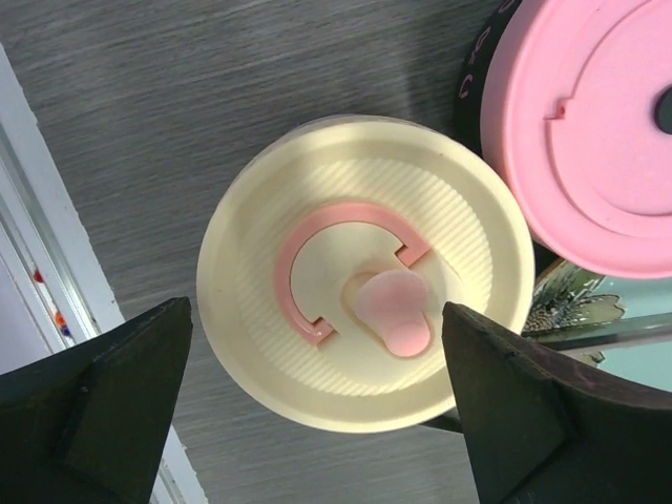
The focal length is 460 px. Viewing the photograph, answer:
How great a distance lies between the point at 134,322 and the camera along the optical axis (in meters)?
0.118

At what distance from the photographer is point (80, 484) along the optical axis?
8.0 cm

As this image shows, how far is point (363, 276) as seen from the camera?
5.90 inches

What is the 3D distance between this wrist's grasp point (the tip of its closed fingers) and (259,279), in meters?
0.022

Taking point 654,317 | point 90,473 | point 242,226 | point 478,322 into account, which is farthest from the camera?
point 654,317

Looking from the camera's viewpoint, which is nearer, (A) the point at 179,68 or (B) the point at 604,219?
(B) the point at 604,219

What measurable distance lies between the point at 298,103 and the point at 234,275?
0.102 metres

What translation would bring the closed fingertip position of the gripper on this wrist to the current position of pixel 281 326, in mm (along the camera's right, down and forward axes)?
(-12, 7, 11)

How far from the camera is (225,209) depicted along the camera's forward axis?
143 millimetres

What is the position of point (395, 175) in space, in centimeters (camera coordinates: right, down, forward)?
(1.9, -2.4, 14.6)

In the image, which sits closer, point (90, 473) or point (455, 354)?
point (90, 473)

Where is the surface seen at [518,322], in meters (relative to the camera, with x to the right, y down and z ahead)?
(0.063, 0.025, 0.160)

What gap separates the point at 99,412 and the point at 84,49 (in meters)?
0.183

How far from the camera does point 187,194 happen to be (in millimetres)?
227

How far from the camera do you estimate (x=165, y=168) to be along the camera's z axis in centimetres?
22.2

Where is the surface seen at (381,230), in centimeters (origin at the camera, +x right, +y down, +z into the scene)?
(1.5, -0.7, 14.8)

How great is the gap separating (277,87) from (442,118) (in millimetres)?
80

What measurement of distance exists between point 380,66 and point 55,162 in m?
0.165

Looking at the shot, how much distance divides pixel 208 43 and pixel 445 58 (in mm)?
109

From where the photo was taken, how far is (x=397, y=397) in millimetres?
172

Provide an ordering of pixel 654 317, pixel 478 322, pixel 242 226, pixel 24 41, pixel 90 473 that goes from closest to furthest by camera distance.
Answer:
pixel 90 473, pixel 478 322, pixel 242 226, pixel 24 41, pixel 654 317

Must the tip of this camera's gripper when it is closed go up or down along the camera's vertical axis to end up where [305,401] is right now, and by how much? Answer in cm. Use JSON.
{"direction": "down", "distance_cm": 3.7}

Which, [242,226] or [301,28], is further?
[301,28]

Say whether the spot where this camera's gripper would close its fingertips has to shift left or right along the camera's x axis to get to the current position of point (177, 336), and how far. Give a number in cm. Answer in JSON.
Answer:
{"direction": "left", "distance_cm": 4.1}

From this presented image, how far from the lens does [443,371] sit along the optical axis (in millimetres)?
171

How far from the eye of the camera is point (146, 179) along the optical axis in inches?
8.80
